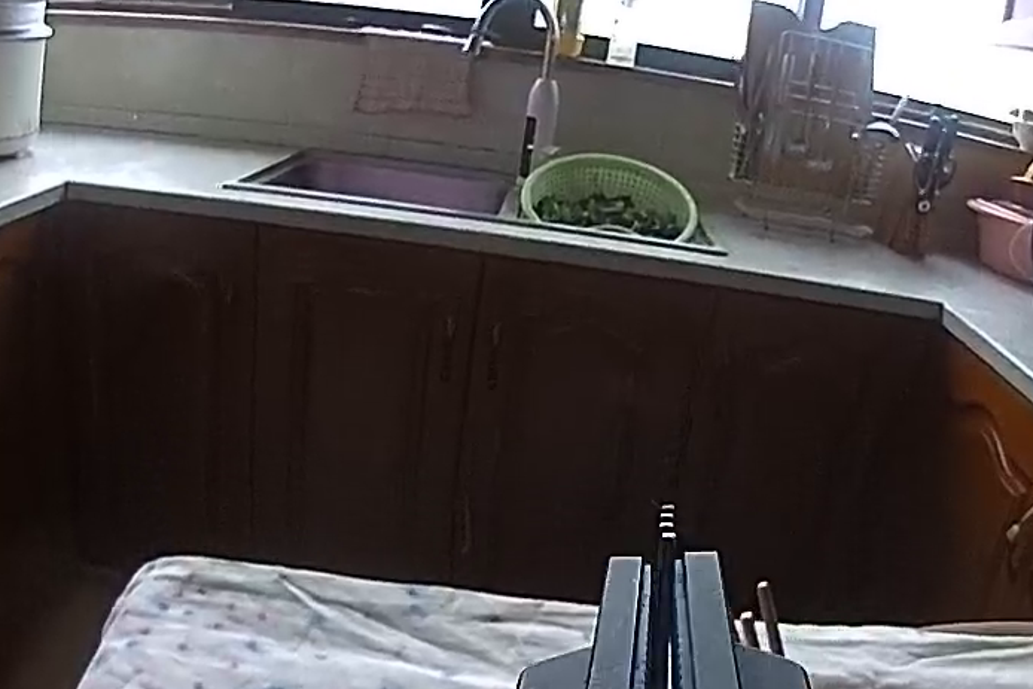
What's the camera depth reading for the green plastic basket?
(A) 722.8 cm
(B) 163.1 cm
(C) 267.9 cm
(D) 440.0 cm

(B)

